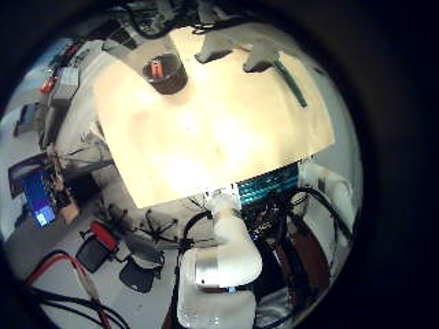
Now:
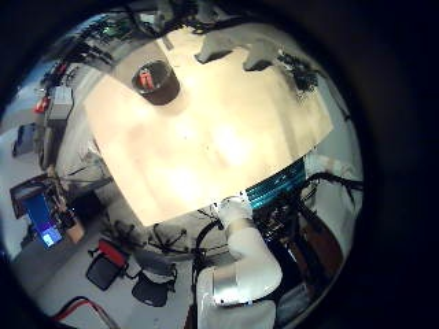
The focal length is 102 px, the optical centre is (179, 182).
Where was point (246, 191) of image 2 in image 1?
[237, 185]
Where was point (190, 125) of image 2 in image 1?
[192, 116]
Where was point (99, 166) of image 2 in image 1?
[99, 148]
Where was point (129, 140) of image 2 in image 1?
[133, 124]
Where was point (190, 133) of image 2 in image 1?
[191, 124]
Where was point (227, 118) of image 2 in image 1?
[228, 115]
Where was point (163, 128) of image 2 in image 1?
[167, 116]
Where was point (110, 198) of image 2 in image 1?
[106, 181]
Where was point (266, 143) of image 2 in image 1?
[263, 143]
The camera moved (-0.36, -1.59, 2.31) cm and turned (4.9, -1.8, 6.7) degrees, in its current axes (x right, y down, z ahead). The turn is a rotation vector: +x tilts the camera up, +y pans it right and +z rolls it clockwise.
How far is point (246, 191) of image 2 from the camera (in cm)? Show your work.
Same point in image 1: (237, 185)
Lens distortion: too large to triangulate
Depth ≈ 34.7 cm
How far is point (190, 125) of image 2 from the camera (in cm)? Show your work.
Same point in image 1: (192, 116)
Lens distortion: too large to triangulate
Depth ≈ 28.2 cm
